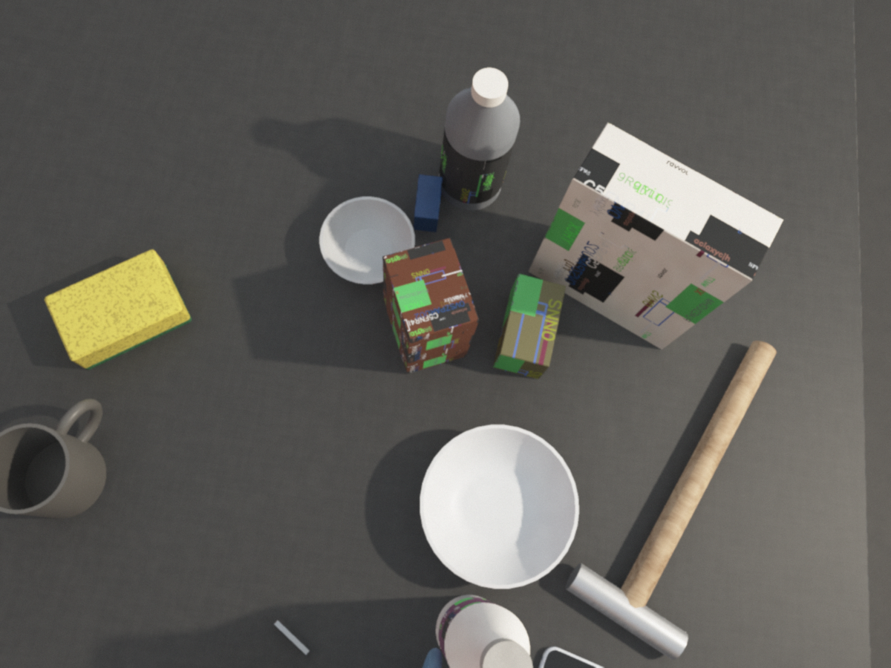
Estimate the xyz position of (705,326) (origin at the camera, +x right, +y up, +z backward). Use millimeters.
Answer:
(268, 8, -761)

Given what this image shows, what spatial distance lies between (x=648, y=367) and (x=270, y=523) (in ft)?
1.30

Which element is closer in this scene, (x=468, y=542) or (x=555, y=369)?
(x=468, y=542)

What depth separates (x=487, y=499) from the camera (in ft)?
2.27

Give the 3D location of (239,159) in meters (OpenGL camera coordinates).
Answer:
(-0.217, 0.185, -0.779)

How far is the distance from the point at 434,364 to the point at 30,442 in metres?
0.37

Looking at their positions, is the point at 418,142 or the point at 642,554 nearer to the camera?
the point at 642,554

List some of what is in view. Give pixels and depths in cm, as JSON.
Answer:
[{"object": "hammer", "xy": [674, 519], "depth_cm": 67.7}, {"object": "block", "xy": [428, 203], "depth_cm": 74.4}]

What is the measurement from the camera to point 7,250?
73.3 centimetres

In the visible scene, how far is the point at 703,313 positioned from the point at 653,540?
212 mm

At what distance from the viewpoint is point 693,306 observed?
2.105 ft

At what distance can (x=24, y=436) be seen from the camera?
63.1cm

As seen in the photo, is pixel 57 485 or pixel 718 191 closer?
pixel 718 191

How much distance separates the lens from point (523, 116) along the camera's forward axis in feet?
2.68

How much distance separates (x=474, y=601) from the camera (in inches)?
22.87

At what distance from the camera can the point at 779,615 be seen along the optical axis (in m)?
0.68

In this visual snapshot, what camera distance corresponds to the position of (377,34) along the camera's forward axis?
83.5 cm

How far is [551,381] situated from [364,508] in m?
0.22
